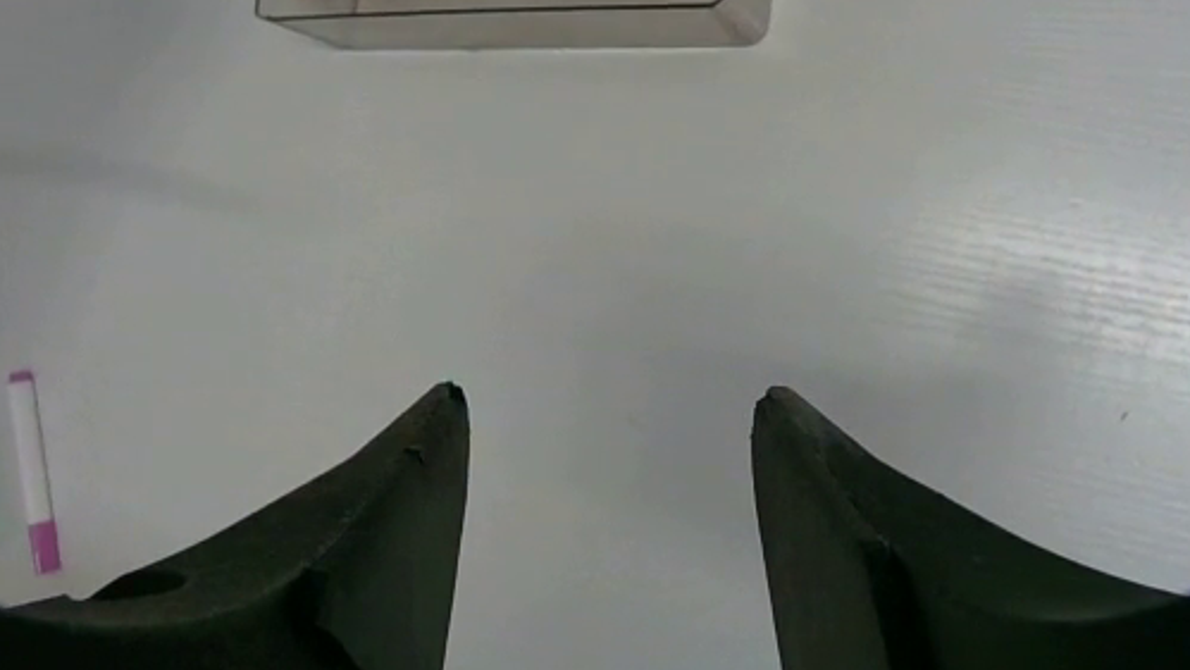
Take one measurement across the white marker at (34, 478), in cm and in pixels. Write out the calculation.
Real size ≈ 12.3 cm
Endpoints: (19, 373), (48, 574)
Size in the image = sqrt((48 - 19)^2 + (574 - 373)^2) = 203 px
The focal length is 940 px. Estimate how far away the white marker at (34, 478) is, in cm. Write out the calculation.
Distance from the camera = focal length * real size / size in the image = 940 * 12.3 / 203 = 57.0 cm
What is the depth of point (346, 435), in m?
0.481
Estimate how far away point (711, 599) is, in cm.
40.5
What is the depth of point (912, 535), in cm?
8.6
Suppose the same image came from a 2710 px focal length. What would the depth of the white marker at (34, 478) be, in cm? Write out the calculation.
Distance from the camera = focal length * real size / size in the image = 2710 * 12.3 / 203 = 164.2 cm
